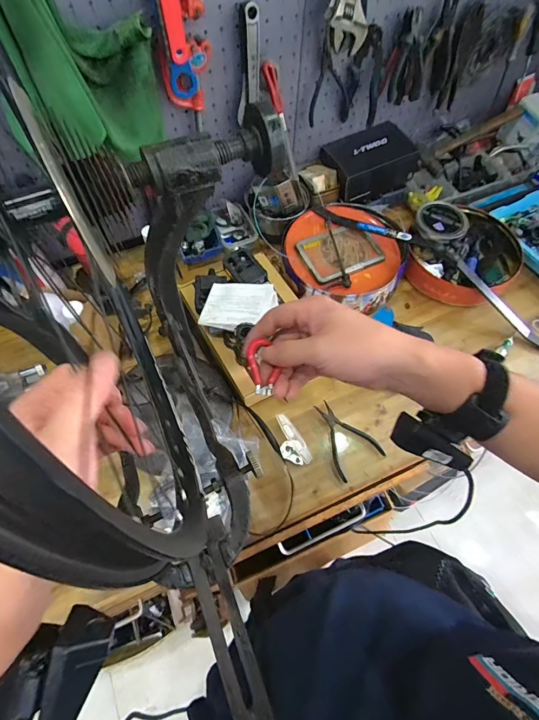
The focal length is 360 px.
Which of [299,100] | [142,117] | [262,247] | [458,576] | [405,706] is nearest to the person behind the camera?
[405,706]

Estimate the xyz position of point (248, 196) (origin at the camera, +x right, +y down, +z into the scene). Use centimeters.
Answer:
(-5.5, -41.4, 91.9)

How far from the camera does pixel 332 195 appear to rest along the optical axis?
0.951m

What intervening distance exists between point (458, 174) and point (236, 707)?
1.236 meters

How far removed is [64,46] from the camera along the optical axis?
1.773 feet

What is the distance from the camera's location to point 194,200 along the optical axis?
1.131 feet

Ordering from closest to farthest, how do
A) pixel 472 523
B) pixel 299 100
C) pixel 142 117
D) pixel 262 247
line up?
pixel 142 117
pixel 299 100
pixel 262 247
pixel 472 523

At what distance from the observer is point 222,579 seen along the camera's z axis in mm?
301

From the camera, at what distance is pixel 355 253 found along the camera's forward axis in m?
0.865

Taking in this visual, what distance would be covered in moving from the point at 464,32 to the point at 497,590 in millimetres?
1793

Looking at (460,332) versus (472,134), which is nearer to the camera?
(460,332)

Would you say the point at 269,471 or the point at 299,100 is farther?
the point at 299,100

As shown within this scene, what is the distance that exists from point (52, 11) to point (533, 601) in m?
2.103

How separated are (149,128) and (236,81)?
8.45 inches

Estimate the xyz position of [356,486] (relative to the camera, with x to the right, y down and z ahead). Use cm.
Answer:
(16.9, 24.7, 69.8)

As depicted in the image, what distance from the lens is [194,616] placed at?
1142mm

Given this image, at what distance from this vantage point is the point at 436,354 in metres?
0.279

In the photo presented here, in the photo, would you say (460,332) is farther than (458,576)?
Yes

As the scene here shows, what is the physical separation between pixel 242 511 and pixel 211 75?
2.622 feet

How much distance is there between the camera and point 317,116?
883 mm

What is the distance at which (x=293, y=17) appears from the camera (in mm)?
686

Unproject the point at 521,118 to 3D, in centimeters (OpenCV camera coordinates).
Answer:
(69.7, -66.8, 101.0)

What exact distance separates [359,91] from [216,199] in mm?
414
